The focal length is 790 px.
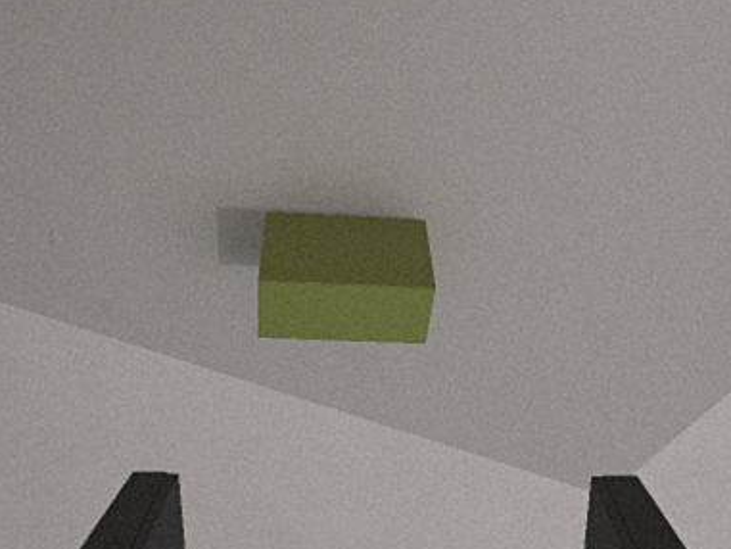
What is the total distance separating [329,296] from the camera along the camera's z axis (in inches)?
14.50

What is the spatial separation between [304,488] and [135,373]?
0.510 ft

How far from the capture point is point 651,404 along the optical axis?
511 millimetres

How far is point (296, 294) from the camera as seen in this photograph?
1.204ft

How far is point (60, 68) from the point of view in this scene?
0.353 meters

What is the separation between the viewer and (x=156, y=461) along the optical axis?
53.4 cm

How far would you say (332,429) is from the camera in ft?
1.702

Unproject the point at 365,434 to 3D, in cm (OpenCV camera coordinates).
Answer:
(0.0, 10.7, 52.4)

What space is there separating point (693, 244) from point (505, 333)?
11.6cm

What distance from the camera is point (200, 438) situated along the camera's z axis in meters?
0.520

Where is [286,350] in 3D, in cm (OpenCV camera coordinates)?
(-4.7, 4.5, 46.8)

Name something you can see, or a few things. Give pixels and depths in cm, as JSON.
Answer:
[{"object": "block", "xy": [346, 279], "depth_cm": 36.7}]

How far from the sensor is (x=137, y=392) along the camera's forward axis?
49.0 centimetres

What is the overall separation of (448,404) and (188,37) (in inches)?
10.92
